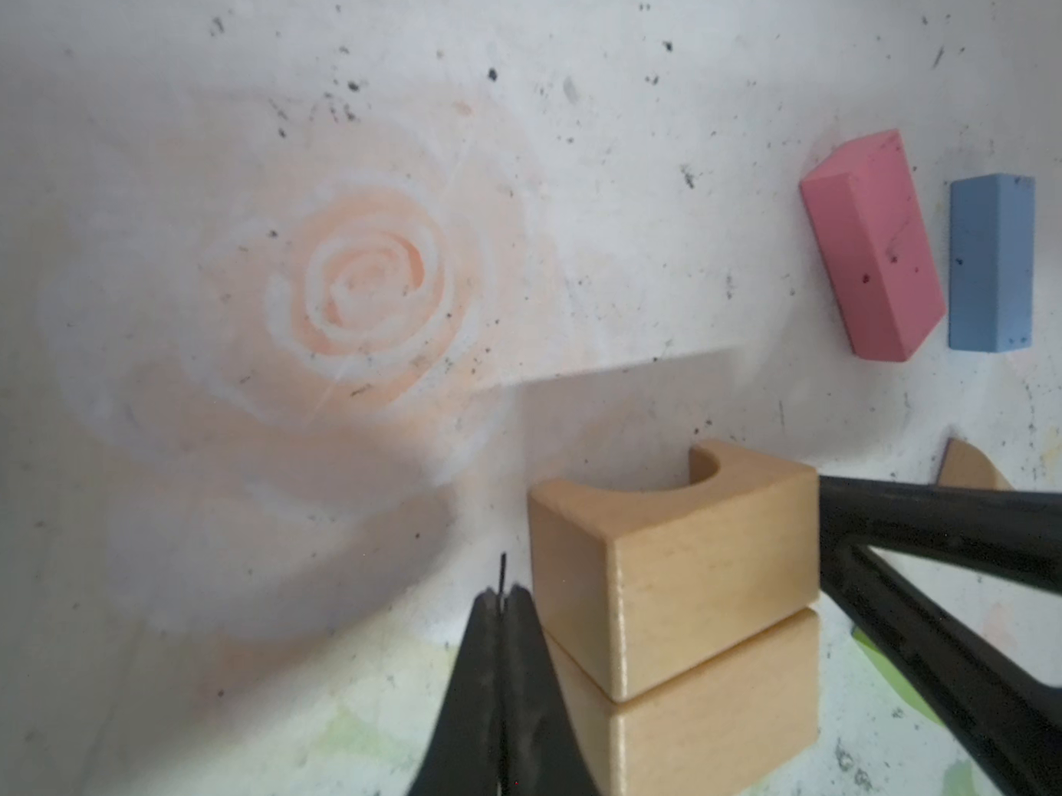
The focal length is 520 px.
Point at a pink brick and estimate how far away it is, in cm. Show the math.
Pixel: (857, 190)
Edge pixels: (826, 265), (927, 236)
Size in the image = sqrt((927 - 826)**2 + (265 - 236)**2) = 105 px
Actual size ~ 3.2 cm
Distance = focal length * actual size / size in the image = 520 * 3.2 / 105 = 15.8 cm
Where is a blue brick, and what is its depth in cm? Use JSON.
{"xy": [991, 280], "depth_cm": 18.7}
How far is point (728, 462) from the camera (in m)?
0.13
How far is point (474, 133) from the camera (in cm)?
10.8
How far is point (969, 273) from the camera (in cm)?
19.2
